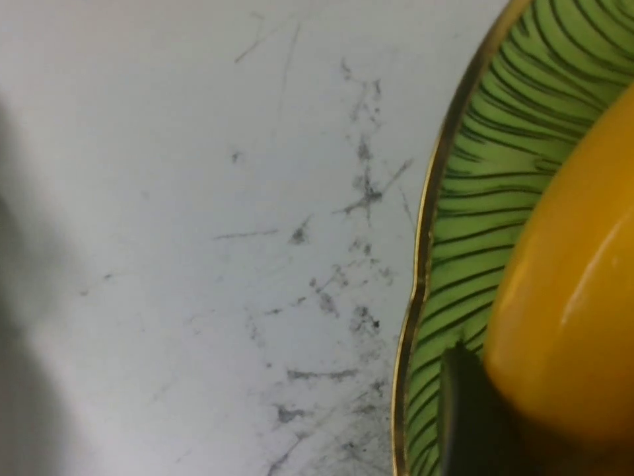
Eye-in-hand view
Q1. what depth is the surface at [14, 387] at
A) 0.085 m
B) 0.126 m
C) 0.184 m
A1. C

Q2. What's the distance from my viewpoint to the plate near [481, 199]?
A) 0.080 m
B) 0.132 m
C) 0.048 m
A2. B

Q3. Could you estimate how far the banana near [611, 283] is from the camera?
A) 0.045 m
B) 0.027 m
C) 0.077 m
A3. C

